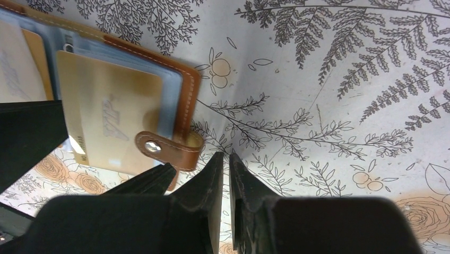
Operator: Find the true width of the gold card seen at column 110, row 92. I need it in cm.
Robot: About 5.9 centimetres
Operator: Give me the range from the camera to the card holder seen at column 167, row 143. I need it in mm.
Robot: About 135 millimetres
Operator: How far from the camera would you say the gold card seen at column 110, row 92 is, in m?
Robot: About 0.132 metres
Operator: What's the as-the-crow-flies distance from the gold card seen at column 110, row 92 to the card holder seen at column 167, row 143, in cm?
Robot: About 4.4 centimetres
